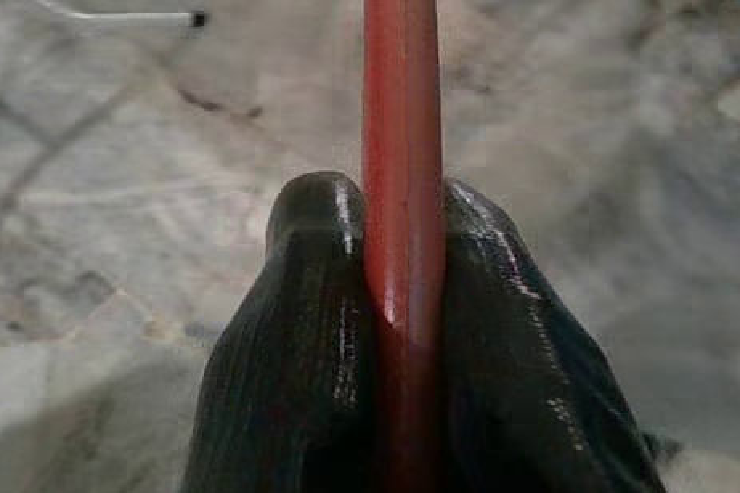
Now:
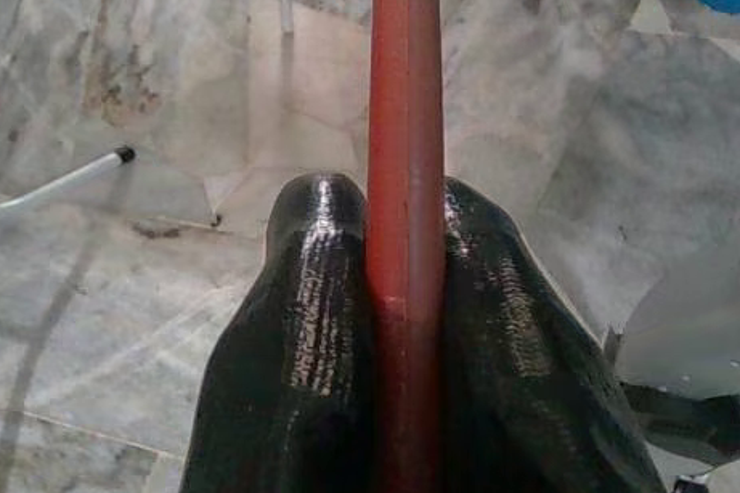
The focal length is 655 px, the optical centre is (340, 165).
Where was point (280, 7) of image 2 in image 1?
out of view
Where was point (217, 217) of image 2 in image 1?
[255, 109]
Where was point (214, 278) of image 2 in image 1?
[229, 162]
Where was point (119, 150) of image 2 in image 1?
[194, 12]
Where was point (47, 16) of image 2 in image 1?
out of view
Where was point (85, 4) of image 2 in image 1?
out of view
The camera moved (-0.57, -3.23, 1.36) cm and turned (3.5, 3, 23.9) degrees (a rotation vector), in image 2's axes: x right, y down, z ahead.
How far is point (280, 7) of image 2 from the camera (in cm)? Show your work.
Match in image 1: out of view, so can't triangulate
Depth by eye: about 116.5 cm
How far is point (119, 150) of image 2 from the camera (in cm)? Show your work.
Match in image 1: (194, 12)
Lens distortion: small
With the camera's turn undone = (194, 12) rotated by (-3.5, -3, -23.9) degrees = (118, 130)
Parallax in y = 130 - 150 = -20 px
Pixels from centre = 130 - 165 = -35 px
Depth = (focal length * move down - pixels from centre * move ahead) / parallax = (655 * (-3.23) - (-35) * 1.36) / (-20) = (-2115.65 - (-47.6)) / (-20) = -2068.05 / (-20) = 103.4 cm
